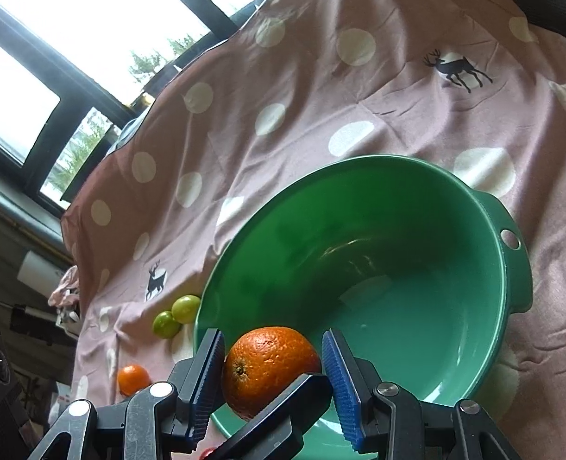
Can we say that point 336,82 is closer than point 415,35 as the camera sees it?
No

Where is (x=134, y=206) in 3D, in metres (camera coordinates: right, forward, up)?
(-0.352, 0.614, 0.064)

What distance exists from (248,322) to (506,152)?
0.295 meters

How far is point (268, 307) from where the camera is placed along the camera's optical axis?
25.1 centimetres

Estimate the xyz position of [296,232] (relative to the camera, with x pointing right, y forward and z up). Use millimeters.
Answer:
(12, 254, -2)

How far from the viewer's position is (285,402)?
0.080m

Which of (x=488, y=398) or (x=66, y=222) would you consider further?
(x=66, y=222)

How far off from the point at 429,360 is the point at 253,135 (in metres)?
0.436

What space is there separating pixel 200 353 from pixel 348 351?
0.054 metres

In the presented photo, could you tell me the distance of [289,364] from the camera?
0.321ft

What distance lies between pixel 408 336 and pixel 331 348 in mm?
108

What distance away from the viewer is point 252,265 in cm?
24.5

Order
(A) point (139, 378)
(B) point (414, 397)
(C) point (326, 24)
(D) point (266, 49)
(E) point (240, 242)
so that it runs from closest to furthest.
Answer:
(B) point (414, 397), (E) point (240, 242), (A) point (139, 378), (C) point (326, 24), (D) point (266, 49)

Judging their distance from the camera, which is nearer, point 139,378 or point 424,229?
point 424,229

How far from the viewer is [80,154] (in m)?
1.140

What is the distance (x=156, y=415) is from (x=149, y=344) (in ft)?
1.212

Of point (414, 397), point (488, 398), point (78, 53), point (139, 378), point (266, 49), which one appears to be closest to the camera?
point (414, 397)

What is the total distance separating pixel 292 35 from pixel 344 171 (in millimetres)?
394

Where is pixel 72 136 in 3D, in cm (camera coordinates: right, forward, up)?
(-96.9, 101.6, 47.2)

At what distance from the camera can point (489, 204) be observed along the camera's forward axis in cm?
12.2

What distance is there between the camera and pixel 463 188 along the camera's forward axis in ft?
0.438

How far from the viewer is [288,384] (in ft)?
0.309

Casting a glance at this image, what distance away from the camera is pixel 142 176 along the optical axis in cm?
59.1
